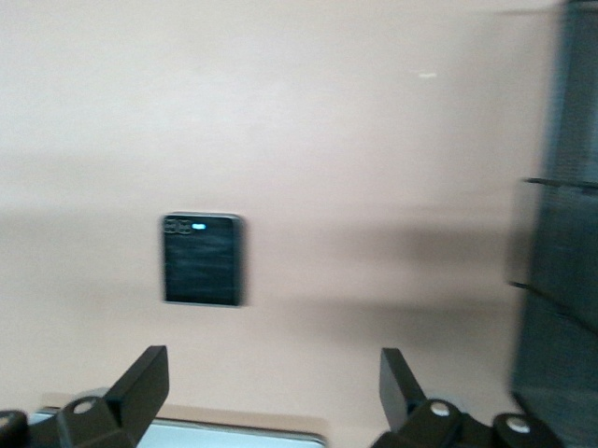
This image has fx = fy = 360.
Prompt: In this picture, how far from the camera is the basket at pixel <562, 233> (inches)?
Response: That's 11.5 inches.

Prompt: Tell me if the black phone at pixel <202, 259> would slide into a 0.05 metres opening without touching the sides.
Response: nope

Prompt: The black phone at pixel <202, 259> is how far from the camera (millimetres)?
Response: The camera is 331 millimetres from the black phone at pixel <202, 259>.

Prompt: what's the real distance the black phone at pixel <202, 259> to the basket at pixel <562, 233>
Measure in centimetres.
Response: Around 30.7 centimetres.

